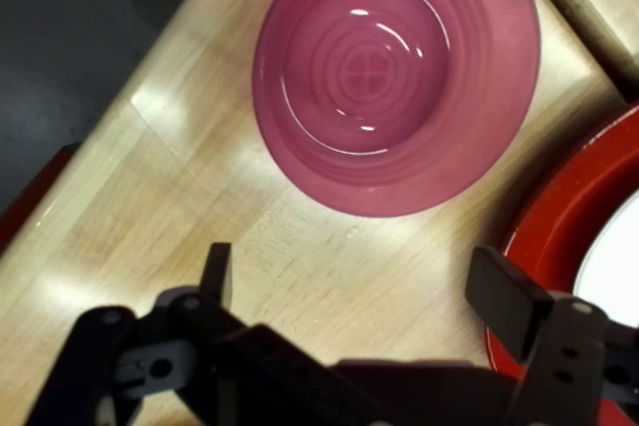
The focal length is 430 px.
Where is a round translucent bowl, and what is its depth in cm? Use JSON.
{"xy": [387, 95], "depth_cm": 22.3}
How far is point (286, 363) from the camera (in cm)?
8.5
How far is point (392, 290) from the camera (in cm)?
27.4
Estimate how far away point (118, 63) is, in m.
1.12
